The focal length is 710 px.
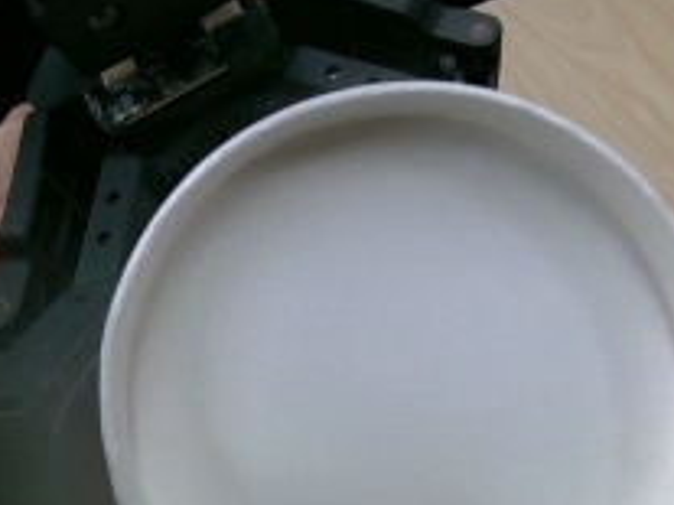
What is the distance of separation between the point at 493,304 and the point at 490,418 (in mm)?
12

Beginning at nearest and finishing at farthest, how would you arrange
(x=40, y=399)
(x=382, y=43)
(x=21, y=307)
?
1. (x=40, y=399)
2. (x=21, y=307)
3. (x=382, y=43)

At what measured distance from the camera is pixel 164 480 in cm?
7.1

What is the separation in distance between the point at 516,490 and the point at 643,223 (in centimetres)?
3.0

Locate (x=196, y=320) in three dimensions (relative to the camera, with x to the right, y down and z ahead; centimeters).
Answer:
(-1.5, 0.7, 7.4)

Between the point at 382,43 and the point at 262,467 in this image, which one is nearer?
the point at 262,467

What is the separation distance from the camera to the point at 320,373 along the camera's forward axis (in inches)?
2.90

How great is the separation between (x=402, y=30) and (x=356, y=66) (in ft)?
0.048

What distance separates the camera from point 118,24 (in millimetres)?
159

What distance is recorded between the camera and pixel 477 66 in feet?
0.568

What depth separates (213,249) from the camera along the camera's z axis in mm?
74

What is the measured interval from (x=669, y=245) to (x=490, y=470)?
29mm

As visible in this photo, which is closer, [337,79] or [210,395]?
[210,395]

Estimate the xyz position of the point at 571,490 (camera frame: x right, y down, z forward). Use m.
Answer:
(0.024, 0.024, 0.072)

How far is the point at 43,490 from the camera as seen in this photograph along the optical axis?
0.065 m

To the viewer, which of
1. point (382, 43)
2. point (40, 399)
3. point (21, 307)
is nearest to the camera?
point (40, 399)

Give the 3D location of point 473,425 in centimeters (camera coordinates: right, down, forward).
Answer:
(1.4, 1.8, 7.3)

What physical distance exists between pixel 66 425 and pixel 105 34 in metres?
0.115

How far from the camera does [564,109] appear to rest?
38.0 cm

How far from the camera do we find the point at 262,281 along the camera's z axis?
74mm

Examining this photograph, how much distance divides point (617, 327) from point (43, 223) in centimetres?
12.9

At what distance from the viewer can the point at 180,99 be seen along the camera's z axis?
0.538ft

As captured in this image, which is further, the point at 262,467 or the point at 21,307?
the point at 21,307
